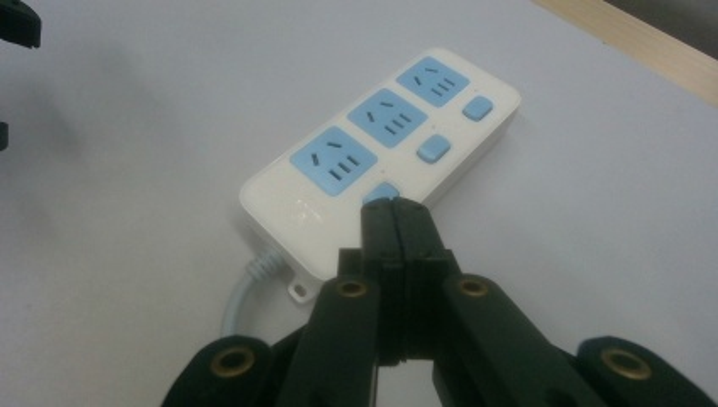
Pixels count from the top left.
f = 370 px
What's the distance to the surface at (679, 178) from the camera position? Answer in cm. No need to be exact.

23 cm

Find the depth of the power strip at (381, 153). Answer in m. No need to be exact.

0.19 m

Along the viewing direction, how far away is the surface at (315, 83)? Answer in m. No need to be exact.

0.26 m

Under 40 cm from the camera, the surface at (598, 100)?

yes

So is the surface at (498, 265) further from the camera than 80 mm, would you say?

yes

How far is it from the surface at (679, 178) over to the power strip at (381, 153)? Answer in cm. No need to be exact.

19 cm

